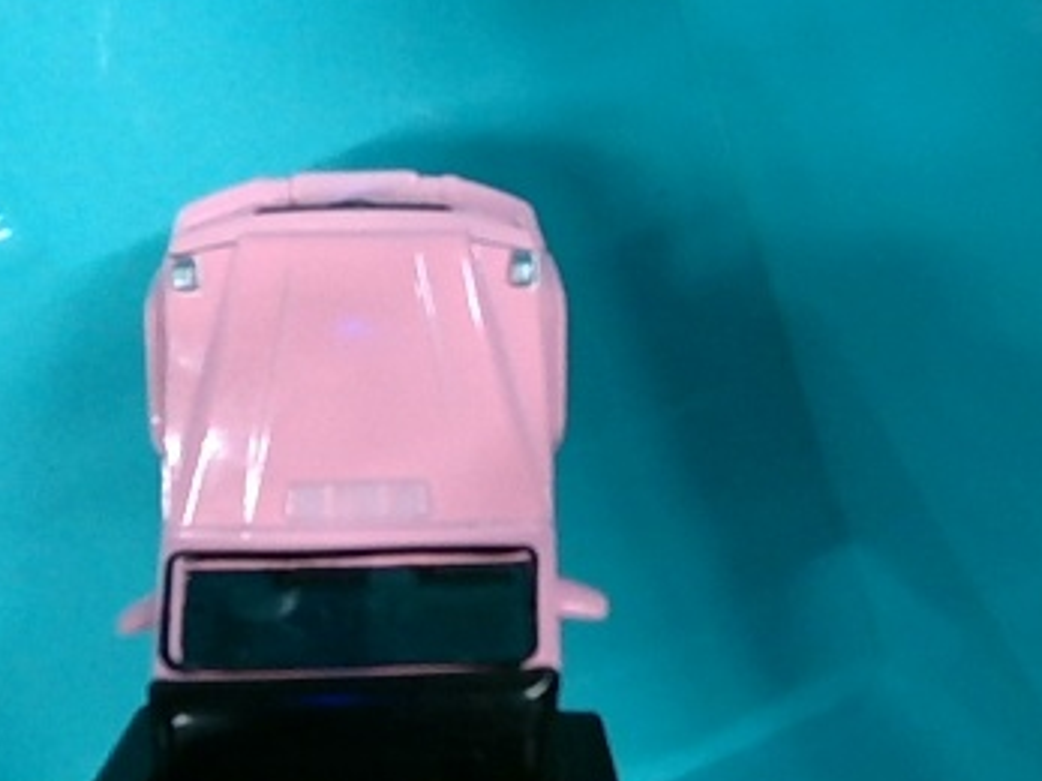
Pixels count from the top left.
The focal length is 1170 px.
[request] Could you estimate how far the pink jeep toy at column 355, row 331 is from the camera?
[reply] The camera is 14.4 centimetres from the pink jeep toy at column 355, row 331.
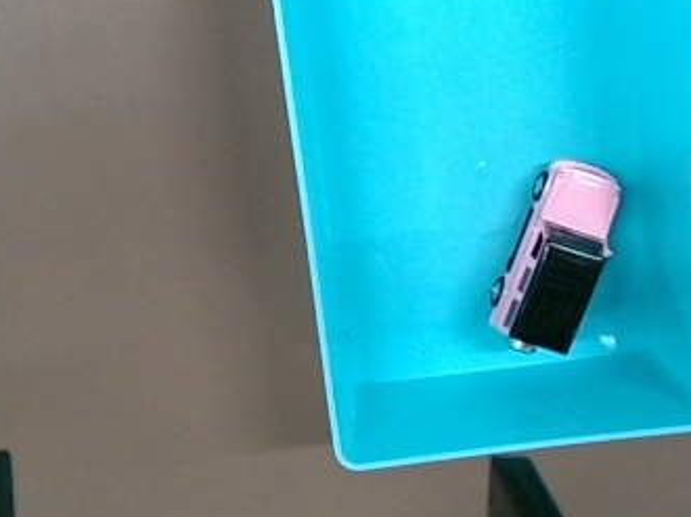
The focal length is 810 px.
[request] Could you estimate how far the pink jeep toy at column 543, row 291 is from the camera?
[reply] The camera is 50.8 centimetres from the pink jeep toy at column 543, row 291.
